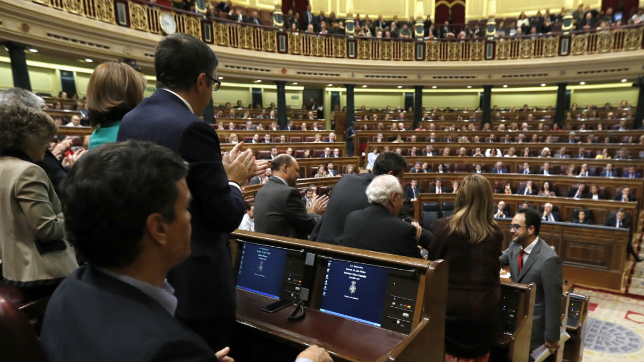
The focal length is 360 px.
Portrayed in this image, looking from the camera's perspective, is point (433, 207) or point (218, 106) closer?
point (433, 207)

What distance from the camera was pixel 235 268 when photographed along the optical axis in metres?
1.72

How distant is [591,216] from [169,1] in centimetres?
1029

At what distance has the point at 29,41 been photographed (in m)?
6.17

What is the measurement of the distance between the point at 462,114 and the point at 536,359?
1196 centimetres

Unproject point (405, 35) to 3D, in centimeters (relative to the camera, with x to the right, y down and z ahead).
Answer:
(286, -496, 1216)

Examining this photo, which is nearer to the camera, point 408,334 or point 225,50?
point 408,334

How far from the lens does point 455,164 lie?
8250mm

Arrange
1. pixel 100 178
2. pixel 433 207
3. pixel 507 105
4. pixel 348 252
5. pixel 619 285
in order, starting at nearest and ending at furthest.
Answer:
1. pixel 100 178
2. pixel 348 252
3. pixel 619 285
4. pixel 433 207
5. pixel 507 105

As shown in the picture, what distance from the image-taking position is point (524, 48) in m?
11.2

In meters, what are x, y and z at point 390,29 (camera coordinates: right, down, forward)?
(2.39, -5.25, 12.36)

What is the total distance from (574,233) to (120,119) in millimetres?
5938

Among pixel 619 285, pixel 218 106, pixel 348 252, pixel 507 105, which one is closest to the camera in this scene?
pixel 348 252

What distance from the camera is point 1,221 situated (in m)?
1.32

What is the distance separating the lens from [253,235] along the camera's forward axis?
171cm

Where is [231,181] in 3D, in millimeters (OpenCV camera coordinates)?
(-290, 0, 1144)

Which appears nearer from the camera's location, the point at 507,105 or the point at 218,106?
the point at 218,106

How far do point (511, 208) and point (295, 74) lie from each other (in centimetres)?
716

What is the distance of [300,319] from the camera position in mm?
1342

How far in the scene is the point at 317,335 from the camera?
122cm

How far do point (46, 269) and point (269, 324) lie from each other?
0.89 m

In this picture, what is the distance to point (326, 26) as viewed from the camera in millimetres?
11758

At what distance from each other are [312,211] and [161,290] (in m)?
1.82
